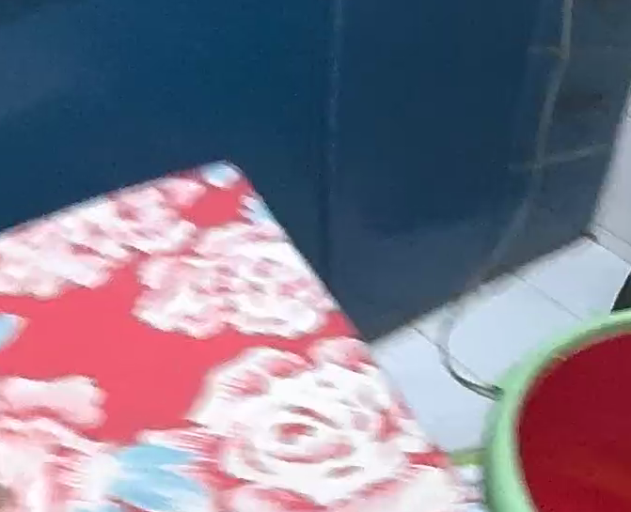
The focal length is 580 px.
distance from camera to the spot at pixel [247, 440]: 9.0 in.
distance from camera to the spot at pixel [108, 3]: 19.7 in.
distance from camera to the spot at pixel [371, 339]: 39.7 in.
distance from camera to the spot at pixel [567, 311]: 43.3 in.
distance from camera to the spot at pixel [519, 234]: 43.9 in.
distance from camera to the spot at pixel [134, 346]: 11.0 in.
